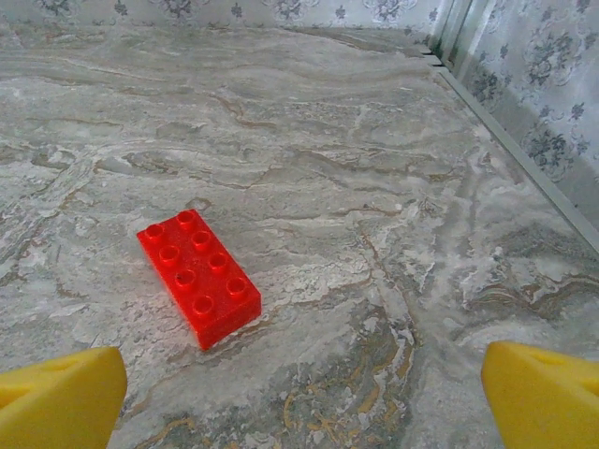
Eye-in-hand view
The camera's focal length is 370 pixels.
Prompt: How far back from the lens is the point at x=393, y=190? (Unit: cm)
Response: 24.2 centimeters

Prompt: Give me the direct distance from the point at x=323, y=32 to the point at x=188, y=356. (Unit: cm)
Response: 37.3 centimeters

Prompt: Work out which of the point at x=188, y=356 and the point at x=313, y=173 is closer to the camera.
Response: the point at x=188, y=356

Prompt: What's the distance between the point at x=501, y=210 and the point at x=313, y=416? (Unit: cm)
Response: 18.0 centimeters

